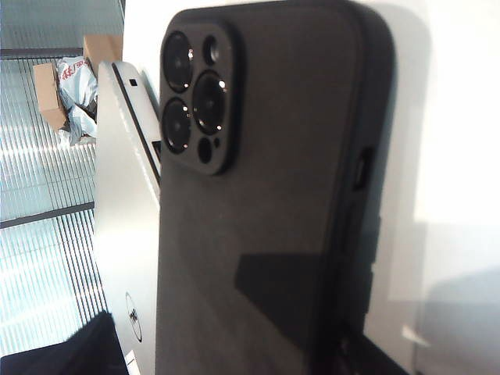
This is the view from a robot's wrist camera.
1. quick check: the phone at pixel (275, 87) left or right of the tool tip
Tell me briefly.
It's right for the phone at pixel (275, 87).
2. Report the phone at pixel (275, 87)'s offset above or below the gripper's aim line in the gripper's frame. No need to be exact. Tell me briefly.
About 6 cm up.
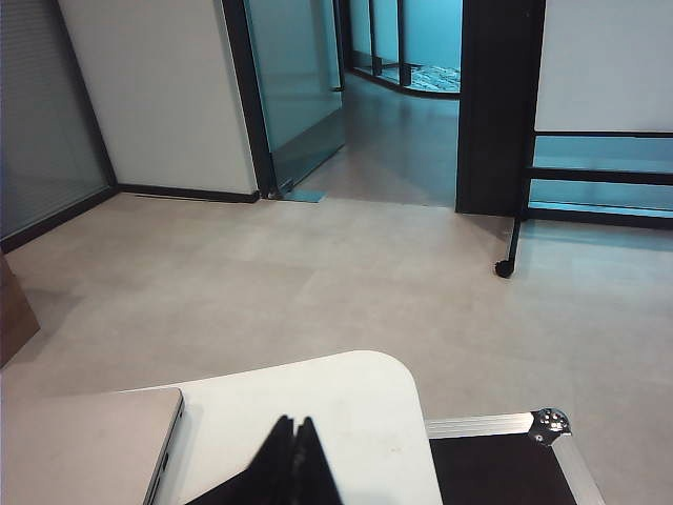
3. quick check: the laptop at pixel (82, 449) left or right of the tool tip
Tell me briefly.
It's left for the laptop at pixel (82, 449).
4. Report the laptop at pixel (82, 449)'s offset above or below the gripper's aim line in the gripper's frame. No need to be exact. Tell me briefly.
About 23 cm down.
